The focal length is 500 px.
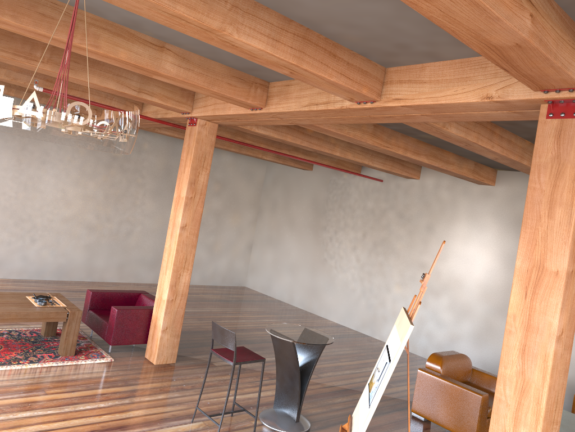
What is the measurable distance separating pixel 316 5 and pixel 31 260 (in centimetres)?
852

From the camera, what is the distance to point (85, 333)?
6.77 metres

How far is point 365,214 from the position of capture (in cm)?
1021

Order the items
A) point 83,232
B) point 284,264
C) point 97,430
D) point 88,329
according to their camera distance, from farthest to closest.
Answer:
point 284,264, point 83,232, point 88,329, point 97,430

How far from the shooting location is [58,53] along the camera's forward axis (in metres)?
5.07

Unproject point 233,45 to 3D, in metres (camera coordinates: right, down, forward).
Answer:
(-0.34, -0.93, 3.13)

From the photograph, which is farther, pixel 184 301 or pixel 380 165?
pixel 380 165

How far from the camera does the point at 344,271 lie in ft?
34.1

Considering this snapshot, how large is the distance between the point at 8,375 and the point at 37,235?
4.87 metres

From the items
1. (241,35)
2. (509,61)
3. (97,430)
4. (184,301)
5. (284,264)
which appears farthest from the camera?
(284,264)

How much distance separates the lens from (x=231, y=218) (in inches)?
485

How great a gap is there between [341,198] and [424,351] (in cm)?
357

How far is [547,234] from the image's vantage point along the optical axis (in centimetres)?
294

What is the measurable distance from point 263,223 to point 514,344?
9.85 metres

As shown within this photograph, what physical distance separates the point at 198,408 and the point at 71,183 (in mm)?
6470

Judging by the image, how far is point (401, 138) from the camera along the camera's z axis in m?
6.50

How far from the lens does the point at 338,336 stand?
924cm

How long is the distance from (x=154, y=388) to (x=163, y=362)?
0.78 metres

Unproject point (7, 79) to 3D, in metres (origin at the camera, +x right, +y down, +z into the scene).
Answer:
(-1.19, -0.48, 2.12)

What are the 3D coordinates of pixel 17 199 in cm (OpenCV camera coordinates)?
(-498, 12, 917)

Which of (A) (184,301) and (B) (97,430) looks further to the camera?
(A) (184,301)

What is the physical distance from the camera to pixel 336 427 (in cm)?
523

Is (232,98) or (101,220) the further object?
(101,220)
